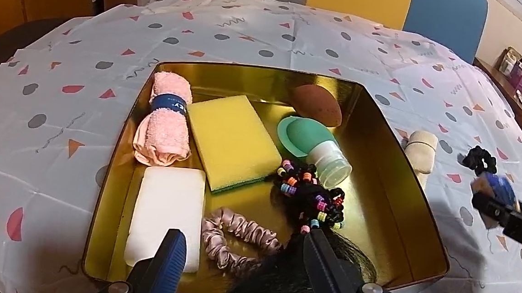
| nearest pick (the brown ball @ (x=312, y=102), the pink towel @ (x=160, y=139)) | the pink towel |
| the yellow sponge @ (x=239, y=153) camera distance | 25.8cm |
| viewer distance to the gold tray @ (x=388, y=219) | 26.6cm |
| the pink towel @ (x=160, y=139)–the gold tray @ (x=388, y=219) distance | 24.6cm |
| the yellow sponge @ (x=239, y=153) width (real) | 7.1cm |
